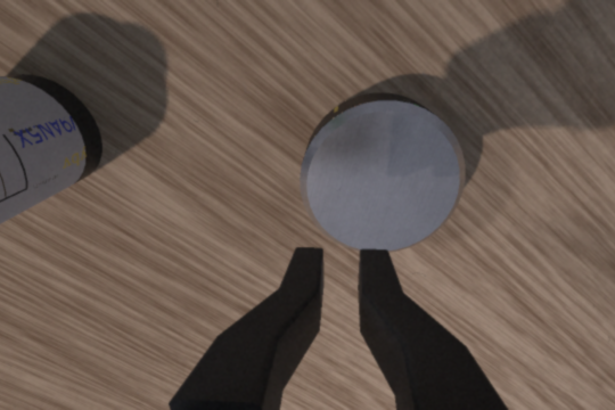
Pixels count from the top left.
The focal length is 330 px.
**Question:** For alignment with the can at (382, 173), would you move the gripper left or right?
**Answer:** Right.

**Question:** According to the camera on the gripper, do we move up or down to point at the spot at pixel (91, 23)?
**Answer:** Up.

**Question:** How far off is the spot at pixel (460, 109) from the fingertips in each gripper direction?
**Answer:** Right: 6.4 cm, up: 3.4 cm and forward: 10.1 cm.

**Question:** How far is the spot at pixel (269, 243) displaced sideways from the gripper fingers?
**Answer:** Left: 5.0 cm.

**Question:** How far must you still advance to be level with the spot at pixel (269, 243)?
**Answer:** 9.8 cm.

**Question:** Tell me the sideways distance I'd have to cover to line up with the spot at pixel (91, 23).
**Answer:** Left: 13.1 cm.

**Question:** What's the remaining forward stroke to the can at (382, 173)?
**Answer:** 6.5 cm.

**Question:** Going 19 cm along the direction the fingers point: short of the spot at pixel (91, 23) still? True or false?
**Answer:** False.

